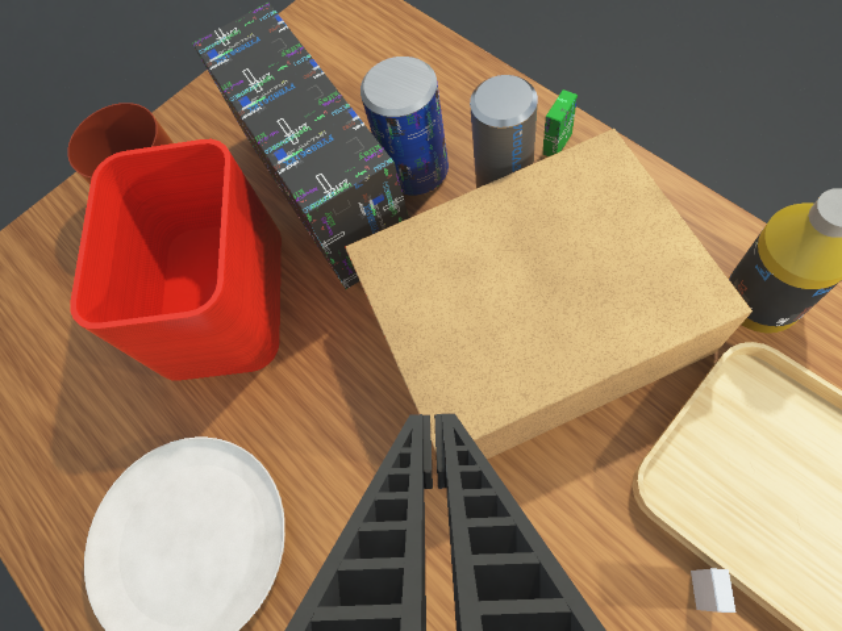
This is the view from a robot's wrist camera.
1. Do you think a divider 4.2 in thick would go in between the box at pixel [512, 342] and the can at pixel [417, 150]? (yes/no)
No.
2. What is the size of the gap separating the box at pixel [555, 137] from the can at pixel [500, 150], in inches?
1.3
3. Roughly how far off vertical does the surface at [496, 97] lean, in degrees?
90
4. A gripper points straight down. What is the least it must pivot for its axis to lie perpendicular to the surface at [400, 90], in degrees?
0
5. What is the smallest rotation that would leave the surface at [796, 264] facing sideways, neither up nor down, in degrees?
34
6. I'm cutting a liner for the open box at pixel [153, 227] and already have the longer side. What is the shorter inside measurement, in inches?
4.4
